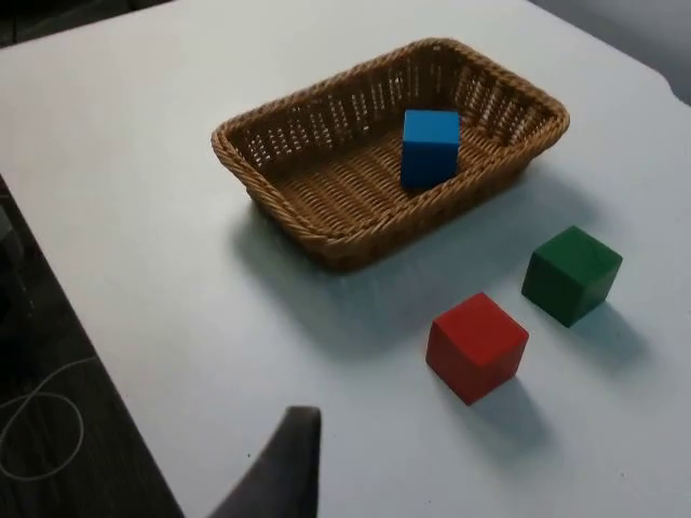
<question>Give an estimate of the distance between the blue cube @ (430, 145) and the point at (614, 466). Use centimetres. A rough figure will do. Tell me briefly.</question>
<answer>Roughly 30 centimetres in a straight line.</answer>
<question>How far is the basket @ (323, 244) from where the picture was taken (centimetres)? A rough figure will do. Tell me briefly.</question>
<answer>Approximately 50 centimetres.</answer>
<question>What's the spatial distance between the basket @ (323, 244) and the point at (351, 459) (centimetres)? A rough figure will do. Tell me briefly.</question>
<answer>The distance is about 16 centimetres.</answer>
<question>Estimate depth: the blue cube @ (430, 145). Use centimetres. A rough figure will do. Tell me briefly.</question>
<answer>59 centimetres.</answer>
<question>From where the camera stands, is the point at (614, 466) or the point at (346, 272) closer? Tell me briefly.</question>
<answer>The point at (614, 466), I think.</answer>
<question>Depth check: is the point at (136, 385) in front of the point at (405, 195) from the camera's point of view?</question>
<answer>Yes</answer>
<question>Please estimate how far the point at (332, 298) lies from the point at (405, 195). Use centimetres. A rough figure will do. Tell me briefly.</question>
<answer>Around 14 centimetres.</answer>
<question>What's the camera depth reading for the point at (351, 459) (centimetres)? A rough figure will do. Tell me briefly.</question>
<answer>Roughly 45 centimetres.</answer>
